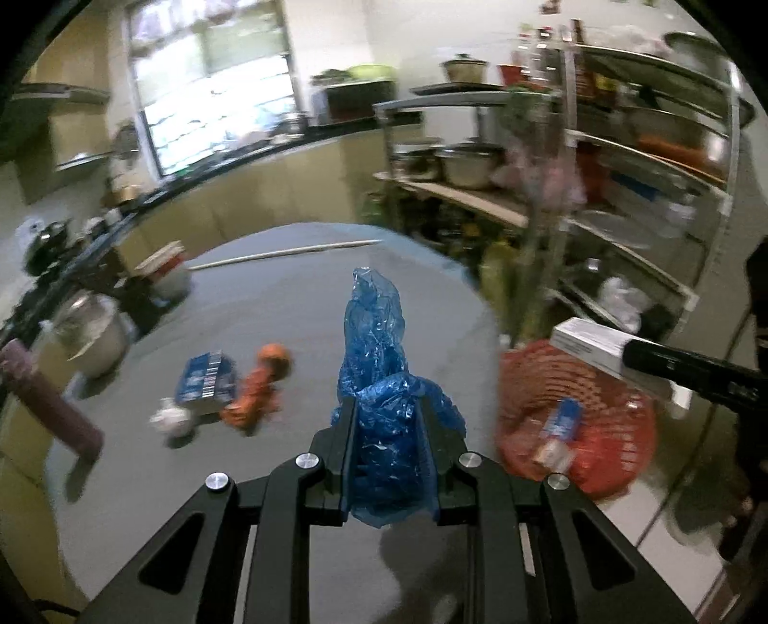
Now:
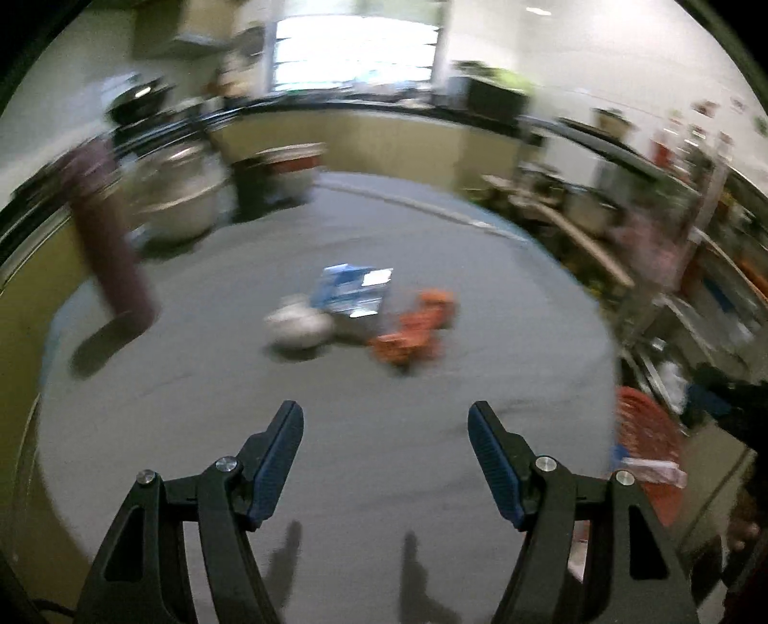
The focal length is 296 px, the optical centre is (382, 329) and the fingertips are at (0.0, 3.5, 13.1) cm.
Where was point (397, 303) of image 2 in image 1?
[245, 368]
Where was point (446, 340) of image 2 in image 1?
[285, 388]
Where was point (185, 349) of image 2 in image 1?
[124, 458]
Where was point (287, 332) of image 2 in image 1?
[165, 427]
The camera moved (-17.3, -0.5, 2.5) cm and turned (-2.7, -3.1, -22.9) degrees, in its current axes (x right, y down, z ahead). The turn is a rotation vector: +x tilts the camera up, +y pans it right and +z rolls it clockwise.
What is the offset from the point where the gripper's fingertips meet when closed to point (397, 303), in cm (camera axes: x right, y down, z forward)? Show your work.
Same point in image 1: (245, 368)
Lens distortion: too large to triangulate
Depth by eye ≈ 34.2 cm
Right of the camera = (x - centre x) · depth / focal length = (397 - 382) · 34.2 / 296 = 1.7 cm
Down from the camera = (y - centre y) · depth / focal length = (303 - 329) · 34.2 / 296 = -3.0 cm
From the fingertips = (right, down, depth) - fingertips = (1.7, -3.0, 34.2) - (0.0, 3.5, 13.1) = (1.7, -6.5, 21.1) cm
Between the fingers? no
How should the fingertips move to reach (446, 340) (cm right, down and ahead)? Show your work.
Same point in image 1: (285, 388)
Lens distortion: small
With the camera's turn undone = (285, 388) rotated by (2.7, 3.1, 22.9) degrees = (290, 335)
Parallax in x = 290 - 446 = -156 px
Pixels from centre = 290 - 382 = -92 px
Depth = (focal length · move right - pixels from centre · move ahead) / parallax = (296 · (-17.3) - (-92) · 2.5) / (-156) = (-5120.8 - (-230)) / (-156) = -4890.8 / (-156) = 31.4 cm
Right of the camera = (x - centre x) · depth / focal length = (446 - 382) · 31.4 / 296 = 6.8 cm
Down from the camera = (y - centre y) · depth / focal length = (340 - 329) · 31.4 / 296 = 1.2 cm
From the fingertips = (right, down, depth) - fingertips = (6.8, 1.2, 31.4) - (0.0, 3.5, 13.1) = (6.8, -2.3, 18.3) cm
Between the fingers? no
